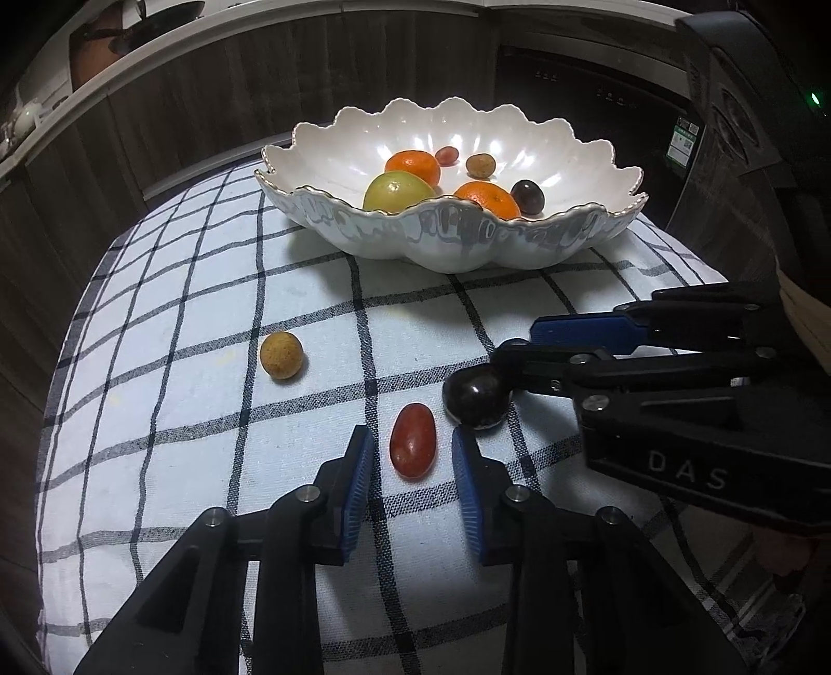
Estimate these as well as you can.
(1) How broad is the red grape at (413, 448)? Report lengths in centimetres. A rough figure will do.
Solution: 2 centimetres
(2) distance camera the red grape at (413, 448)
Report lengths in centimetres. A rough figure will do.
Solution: 11 centimetres
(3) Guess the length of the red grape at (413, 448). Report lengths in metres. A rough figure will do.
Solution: 0.03 metres
